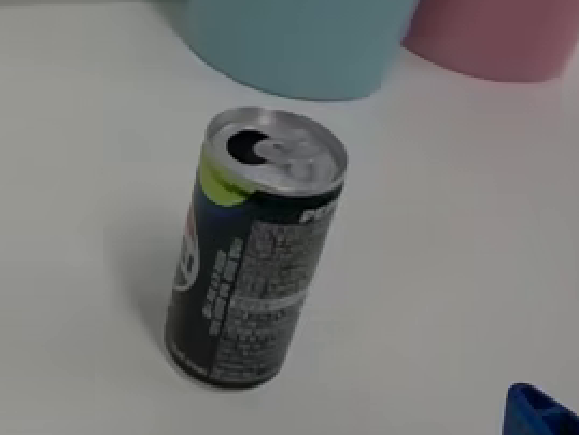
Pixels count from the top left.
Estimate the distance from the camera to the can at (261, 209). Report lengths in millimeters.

approximately 285 millimetres

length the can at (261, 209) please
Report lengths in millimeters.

approximately 110 millimetres

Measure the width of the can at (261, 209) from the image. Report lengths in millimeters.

approximately 50 millimetres

